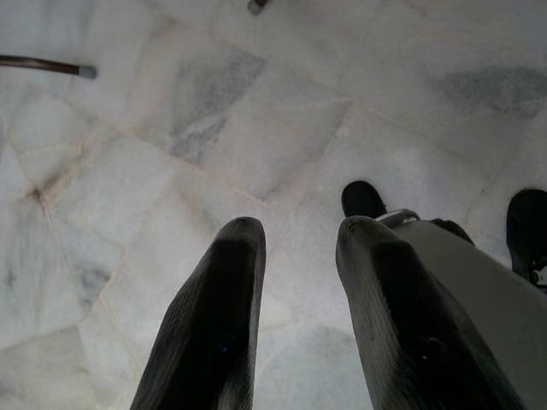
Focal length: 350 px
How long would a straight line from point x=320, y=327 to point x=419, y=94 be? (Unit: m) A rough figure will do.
0.47 m
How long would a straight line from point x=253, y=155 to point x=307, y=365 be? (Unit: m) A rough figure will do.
0.43 m
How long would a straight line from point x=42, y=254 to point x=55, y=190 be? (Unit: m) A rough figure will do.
0.16 m
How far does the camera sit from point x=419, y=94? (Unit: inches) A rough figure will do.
24 in
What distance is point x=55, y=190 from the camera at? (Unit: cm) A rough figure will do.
80 cm
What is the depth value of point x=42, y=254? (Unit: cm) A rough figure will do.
81 cm
